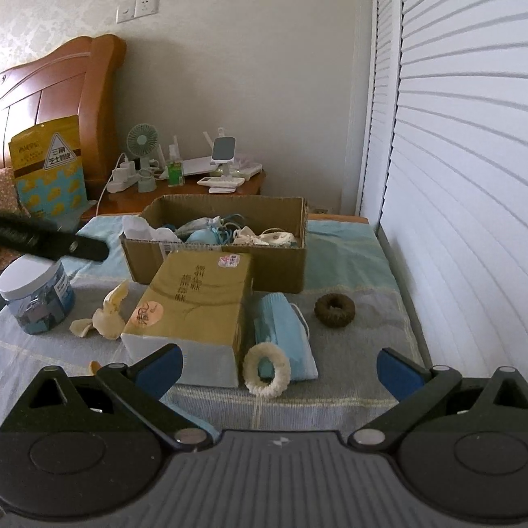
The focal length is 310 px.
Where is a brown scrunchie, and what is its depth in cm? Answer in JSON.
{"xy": [335, 310], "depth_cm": 31.1}
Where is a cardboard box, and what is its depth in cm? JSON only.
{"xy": [278, 268], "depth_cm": 33.6}
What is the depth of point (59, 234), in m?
0.148
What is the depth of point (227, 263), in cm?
30.1
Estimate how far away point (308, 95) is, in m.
0.853
